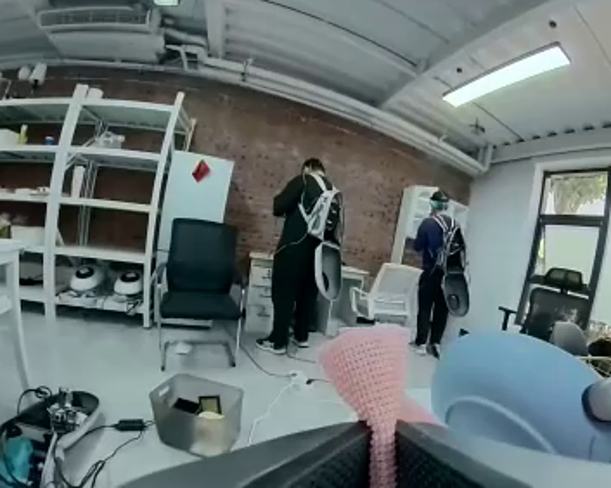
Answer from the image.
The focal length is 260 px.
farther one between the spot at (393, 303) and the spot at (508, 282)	The spot at (508, 282).
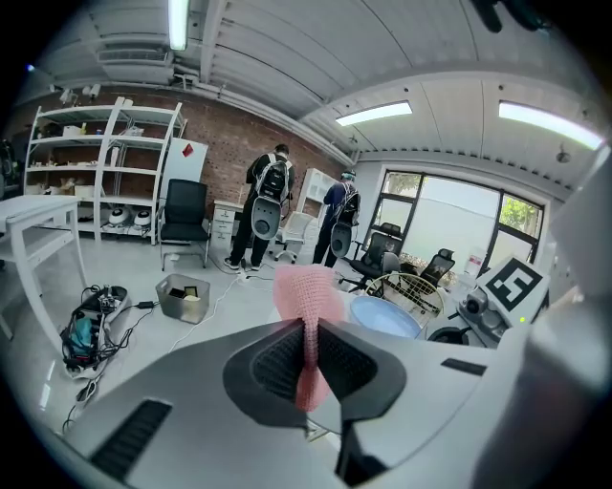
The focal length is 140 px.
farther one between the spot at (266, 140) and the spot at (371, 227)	The spot at (371, 227).
